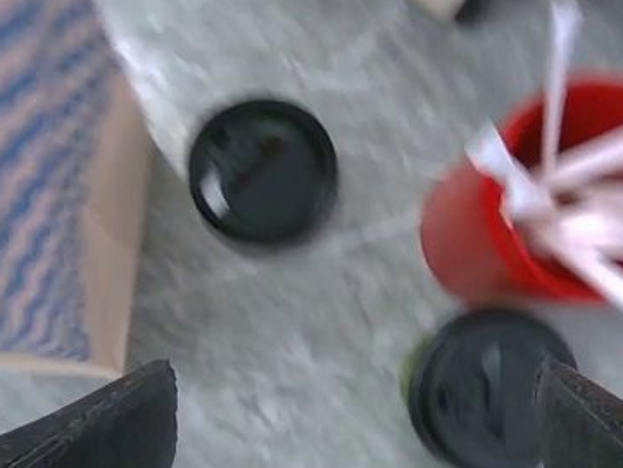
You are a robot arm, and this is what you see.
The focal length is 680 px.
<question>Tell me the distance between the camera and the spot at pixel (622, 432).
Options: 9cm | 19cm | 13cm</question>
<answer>9cm</answer>
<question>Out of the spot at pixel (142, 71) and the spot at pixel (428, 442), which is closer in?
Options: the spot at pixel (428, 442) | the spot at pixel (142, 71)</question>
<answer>the spot at pixel (428, 442)</answer>
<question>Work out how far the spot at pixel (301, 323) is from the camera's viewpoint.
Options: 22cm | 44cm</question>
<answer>44cm</answer>
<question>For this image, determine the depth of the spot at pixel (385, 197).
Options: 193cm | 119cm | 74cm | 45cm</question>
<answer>45cm</answer>
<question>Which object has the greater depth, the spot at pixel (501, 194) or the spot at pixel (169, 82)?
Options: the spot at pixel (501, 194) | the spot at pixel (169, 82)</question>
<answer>the spot at pixel (169, 82)</answer>
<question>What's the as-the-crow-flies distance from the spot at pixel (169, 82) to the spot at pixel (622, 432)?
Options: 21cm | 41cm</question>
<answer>41cm</answer>
